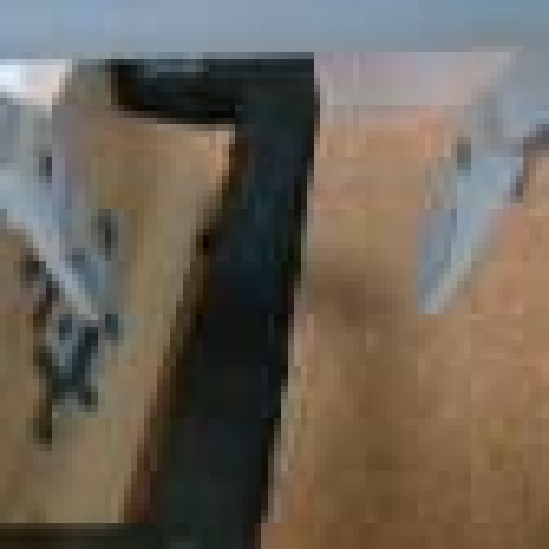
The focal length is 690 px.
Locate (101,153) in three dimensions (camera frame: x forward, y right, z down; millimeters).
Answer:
(258, -67, -46)

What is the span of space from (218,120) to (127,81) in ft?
0.120

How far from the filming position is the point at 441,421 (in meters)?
0.336

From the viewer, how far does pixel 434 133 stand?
0.455 meters

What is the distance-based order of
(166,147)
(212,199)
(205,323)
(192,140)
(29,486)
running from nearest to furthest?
(205,323)
(29,486)
(166,147)
(192,140)
(212,199)

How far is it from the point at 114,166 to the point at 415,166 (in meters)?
0.226

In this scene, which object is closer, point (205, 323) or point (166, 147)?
point (205, 323)

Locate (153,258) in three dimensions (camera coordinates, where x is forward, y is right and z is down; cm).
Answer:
(32.8, -6.1, -0.8)

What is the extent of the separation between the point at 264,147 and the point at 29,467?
4.99 inches

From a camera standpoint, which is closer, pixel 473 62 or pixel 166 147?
pixel 166 147

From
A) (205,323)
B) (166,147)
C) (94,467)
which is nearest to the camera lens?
(205,323)

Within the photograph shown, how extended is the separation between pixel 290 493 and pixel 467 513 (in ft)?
0.261

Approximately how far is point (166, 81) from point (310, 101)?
0.182 feet

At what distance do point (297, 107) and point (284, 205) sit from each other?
0.145ft

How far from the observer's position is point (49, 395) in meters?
0.228

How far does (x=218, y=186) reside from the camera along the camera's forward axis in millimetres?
438

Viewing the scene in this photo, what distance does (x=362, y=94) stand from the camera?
1.585ft

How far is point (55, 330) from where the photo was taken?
229 millimetres

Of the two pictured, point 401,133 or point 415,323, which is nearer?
point 415,323

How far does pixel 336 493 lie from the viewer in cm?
31.9

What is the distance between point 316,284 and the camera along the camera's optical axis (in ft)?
1.277

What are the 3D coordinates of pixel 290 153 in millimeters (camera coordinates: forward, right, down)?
(223, 3, -40)

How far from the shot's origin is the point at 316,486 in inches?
12.64
